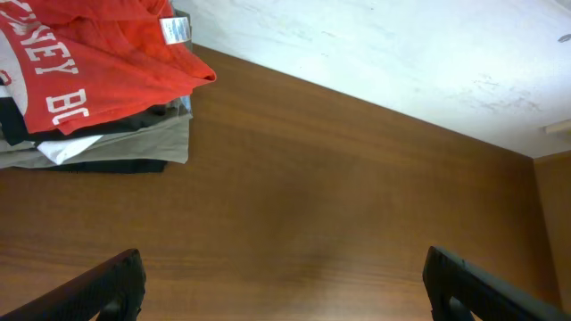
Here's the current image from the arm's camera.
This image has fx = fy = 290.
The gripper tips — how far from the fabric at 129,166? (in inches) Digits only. 16.6
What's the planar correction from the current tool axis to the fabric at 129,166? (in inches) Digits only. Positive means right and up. [-9.4, -5.1]
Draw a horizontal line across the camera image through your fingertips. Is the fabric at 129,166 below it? no
